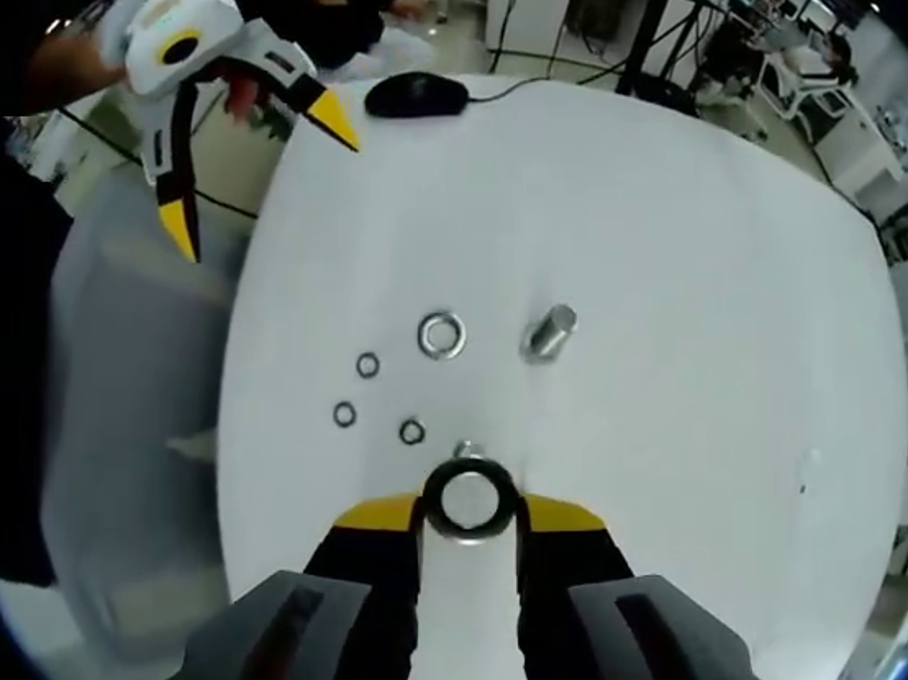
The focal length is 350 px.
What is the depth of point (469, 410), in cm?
24.3
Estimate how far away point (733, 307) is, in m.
0.257
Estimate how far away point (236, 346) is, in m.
0.258
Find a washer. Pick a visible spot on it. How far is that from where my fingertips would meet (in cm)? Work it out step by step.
Where the fingertips would meet: pixel (467, 504), depth ≈ 12.5 cm
Washer: pixel (438, 318), depth ≈ 25.8 cm
Ahead = object depth − fingertip depth = 25.8 − 12.5 = 13.3 cm
Right of the fingertips ≈ -1.8 cm
Down from the fingertips ≈ -8.2 cm
Straight-line distance = √(ahead² + right² + down²) = √(13.3² + (-1.8)² + (-8.2)²) = 15.7 cm
